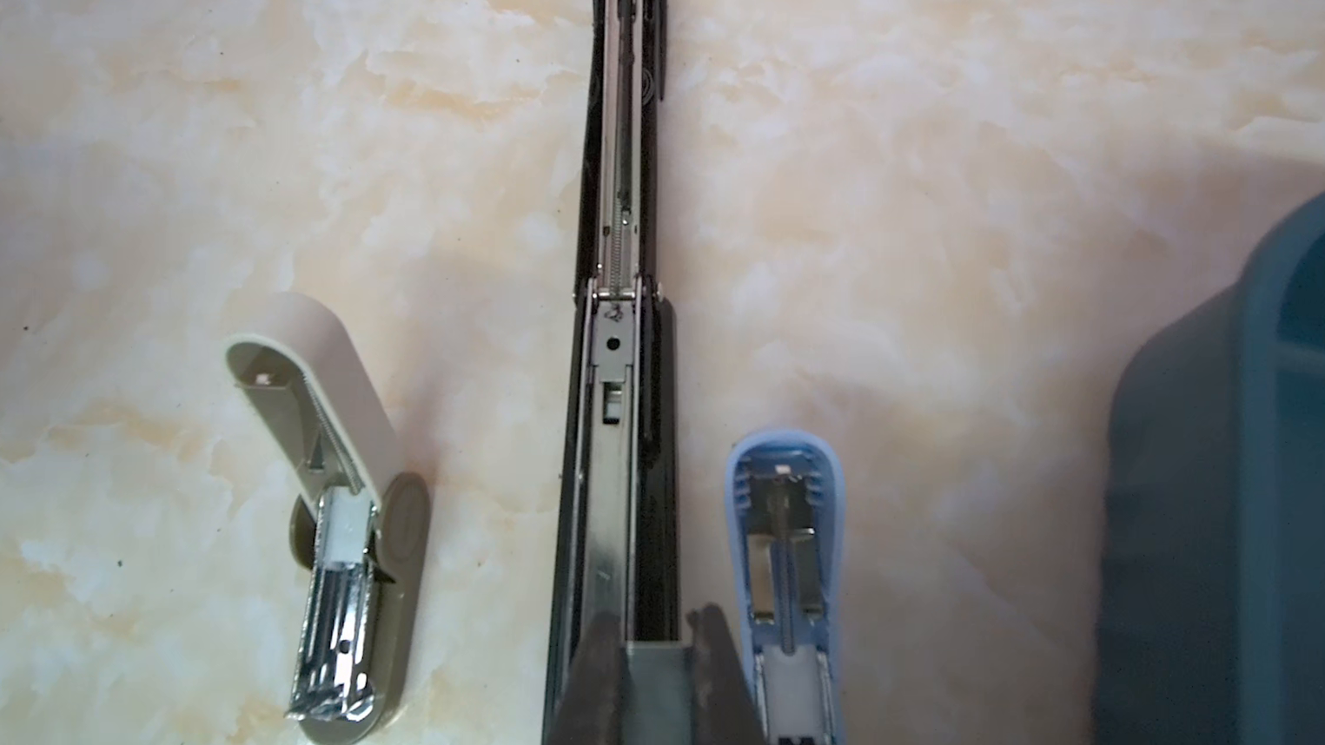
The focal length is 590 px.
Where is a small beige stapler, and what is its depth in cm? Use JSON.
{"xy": [293, 361], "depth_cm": 12.7}
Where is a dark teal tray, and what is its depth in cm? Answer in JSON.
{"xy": [1301, 412], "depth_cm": 15.8}
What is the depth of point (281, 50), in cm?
24.7
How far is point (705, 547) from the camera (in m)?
0.167
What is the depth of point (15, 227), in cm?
23.0
